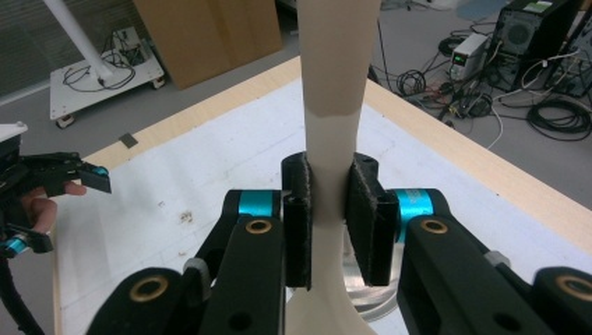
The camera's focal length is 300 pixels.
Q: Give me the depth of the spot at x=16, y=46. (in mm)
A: 1992 millimetres
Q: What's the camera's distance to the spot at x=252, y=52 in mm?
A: 1954 millimetres
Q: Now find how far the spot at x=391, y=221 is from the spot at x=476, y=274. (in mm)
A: 24 millimetres
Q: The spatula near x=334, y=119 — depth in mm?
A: 83 millimetres
